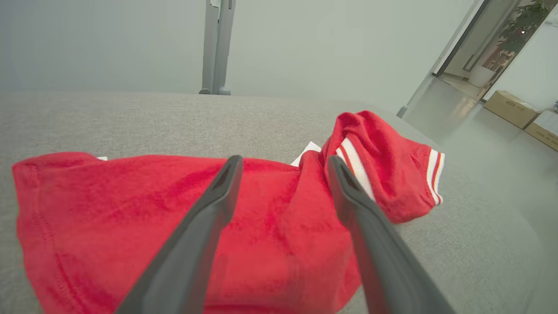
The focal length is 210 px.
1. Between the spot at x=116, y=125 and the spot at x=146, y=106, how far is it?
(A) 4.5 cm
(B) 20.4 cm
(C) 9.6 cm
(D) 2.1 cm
A
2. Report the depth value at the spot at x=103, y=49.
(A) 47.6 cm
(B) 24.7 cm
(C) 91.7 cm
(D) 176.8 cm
A
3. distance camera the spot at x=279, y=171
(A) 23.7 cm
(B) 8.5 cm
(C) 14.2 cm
A
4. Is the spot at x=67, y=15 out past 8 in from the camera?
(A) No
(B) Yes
B
